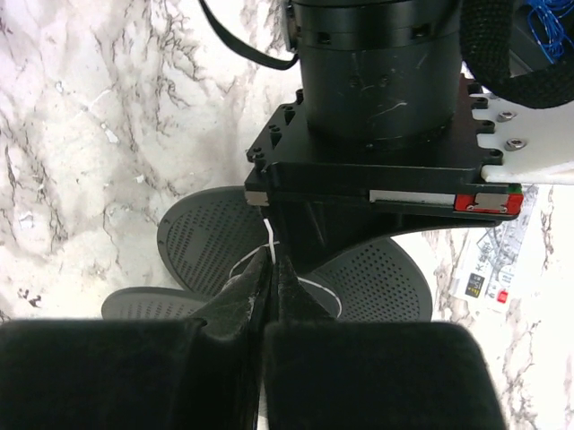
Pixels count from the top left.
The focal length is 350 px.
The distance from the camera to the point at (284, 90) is 330 millimetres.
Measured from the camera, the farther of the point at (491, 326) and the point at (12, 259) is the point at (491, 326).
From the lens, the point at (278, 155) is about 128 millimetres away.
